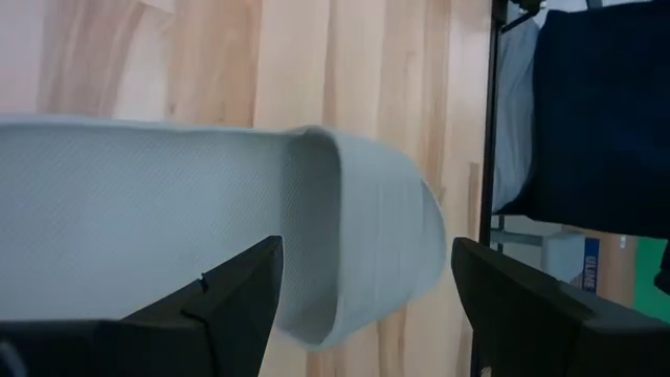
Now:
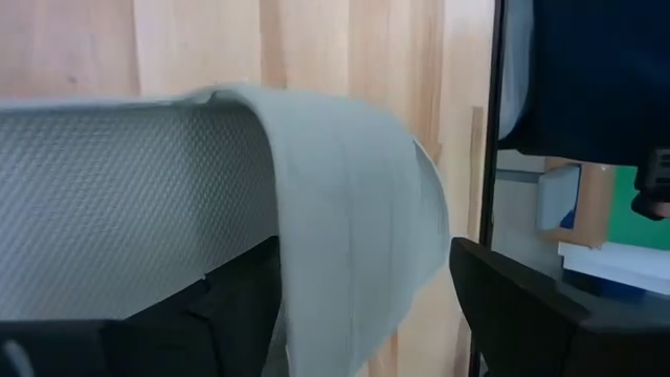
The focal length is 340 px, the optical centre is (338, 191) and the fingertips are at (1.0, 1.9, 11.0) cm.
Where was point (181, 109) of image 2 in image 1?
[285, 139]
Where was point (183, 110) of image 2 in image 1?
[286, 140]
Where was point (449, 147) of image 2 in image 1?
[450, 191]
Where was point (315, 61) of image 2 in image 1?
[355, 121]
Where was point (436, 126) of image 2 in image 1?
[439, 174]
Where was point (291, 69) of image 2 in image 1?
[340, 125]
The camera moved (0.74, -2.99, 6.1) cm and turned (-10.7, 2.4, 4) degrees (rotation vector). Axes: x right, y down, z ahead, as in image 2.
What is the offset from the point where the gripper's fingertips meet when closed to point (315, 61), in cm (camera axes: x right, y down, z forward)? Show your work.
In image 1: (355, 121)
Lens distortion: small
Without the rotation = (355, 121) rotated by (10.7, -2.4, -4) degrees = (334, 51)
Disparity in x = 334 - 315 = 19 px
Pixels from centre = 334 - 338 = -4 px
Depth = (focal length * move right - pixels from centre * move ahead) / disparity = (340 * 0.74 - (-4) * 6.1) / 19 = (251.6 - (-24.4)) / 19 = 276 / 19 = 14.5 cm
Right of the camera = (x - centre x) * depth / focal length = (315 - 338) * 14.5 / 340 = -1.0 cm
Down from the camera = (y - centre y) * depth / focal length = (61 - 191) * 14.5 / 340 = -5.5 cm
Offset = (right, down, depth) - fingertips = (-1.0, -5.5, 14.5) - (1.0, 1.9, 11.0) = (-2.0, -7.4, 3.5) cm
Between the fingers? no
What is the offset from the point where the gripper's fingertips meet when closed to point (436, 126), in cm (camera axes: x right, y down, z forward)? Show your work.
In image 1: (439, 174)
Lens distortion: small
Without the rotation = (439, 174) rotated by (10.7, -2.4, -4) degrees = (423, 103)
Disparity in y = 103 - 126 = -23 px
Pixels from centre = 103 - 191 = -88 px
Depth = (focal length * move down - pixels from centre * move ahead) / disparity = (340 * (-2.99) - (-88) * 6.1) / (-23) = (-1016.6 - (-536.8)) / (-23) = -479.8 / (-23) = 20.9 cm
Right of the camera = (x - centre x) * depth / focal length = (436 - 338) * 20.9 / 340 = 6.0 cm
Down from the camera = (y - centre y) * depth / focal length = (126 - 191) * 20.9 / 340 = -4.0 cm
Offset = (right, down, depth) - fingertips = (6.0, -4.0, 20.9) - (1.0, 1.9, 11.0) = (5.0, -5.9, 9.9) cm
Between the fingers? no
